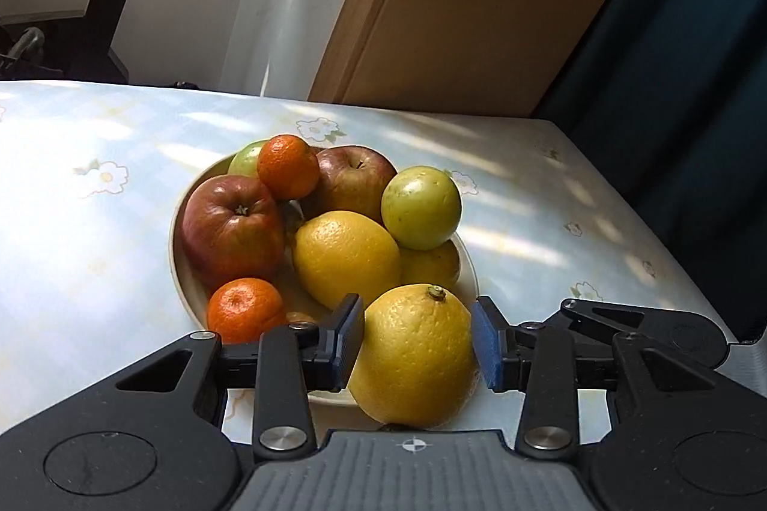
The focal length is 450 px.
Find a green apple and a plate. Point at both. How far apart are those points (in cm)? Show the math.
Green apple: pixel (421, 198), depth ≈ 24.5 cm
Plate: pixel (194, 296), depth ≈ 20.9 cm
Offset in the image plane ≈ 12.8 cm
Depth offset = 24.5 − 20.9 = 3.6 cm
Straight-line distance = √(offset in the image plane² + depth offset²) = √(12.8² + 3.6²) = 13.3 cm
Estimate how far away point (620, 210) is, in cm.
54.7
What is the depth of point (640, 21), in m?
0.547
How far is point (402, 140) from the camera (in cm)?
44.1
